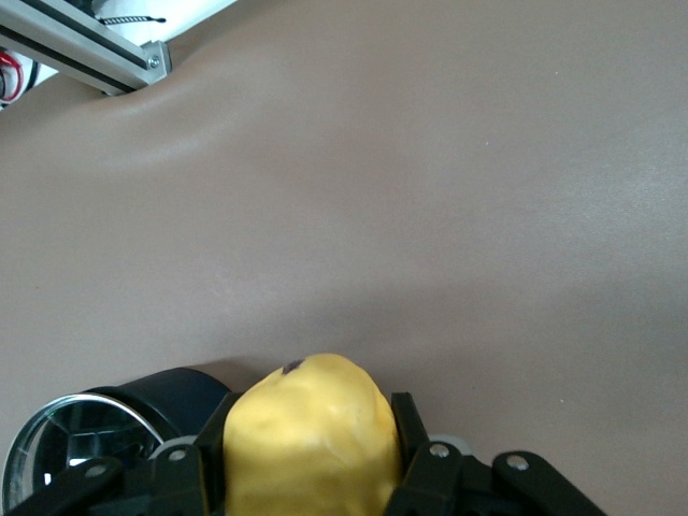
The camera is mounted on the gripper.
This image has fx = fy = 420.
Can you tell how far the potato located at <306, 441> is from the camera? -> Estimated at 125 millimeters.
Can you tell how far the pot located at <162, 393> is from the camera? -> Estimated at 318 millimeters.
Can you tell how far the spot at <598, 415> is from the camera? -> Estimated at 278 millimeters.
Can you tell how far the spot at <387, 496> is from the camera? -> Estimated at 124 millimeters.
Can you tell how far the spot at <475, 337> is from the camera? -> Estimated at 305 millimeters.
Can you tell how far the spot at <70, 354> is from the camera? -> Estimated at 438 millimeters.
